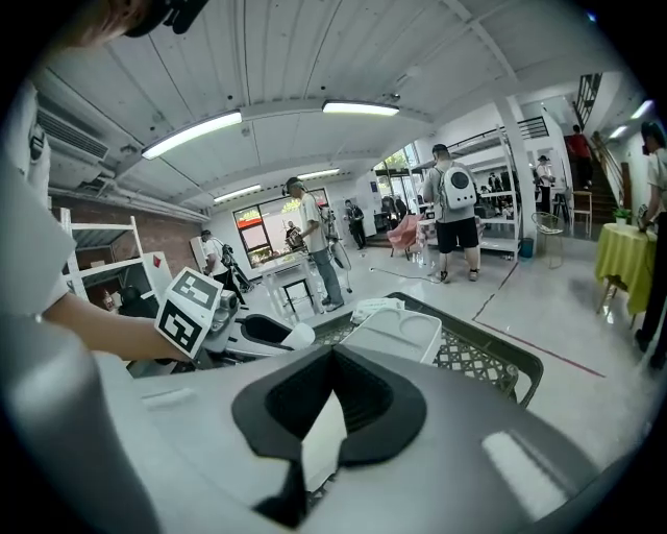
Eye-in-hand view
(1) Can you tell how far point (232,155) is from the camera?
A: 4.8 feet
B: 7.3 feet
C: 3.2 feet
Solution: B
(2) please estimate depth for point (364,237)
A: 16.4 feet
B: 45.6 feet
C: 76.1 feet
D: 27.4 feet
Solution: A
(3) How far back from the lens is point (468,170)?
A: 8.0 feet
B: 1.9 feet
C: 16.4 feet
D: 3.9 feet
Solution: D
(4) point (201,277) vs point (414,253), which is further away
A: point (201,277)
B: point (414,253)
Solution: B
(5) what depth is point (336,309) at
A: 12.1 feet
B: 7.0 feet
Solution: B
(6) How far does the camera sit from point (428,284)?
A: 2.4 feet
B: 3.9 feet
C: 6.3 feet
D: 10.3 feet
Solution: C
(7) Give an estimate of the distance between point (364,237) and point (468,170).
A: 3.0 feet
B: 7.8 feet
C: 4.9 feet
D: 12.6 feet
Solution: D
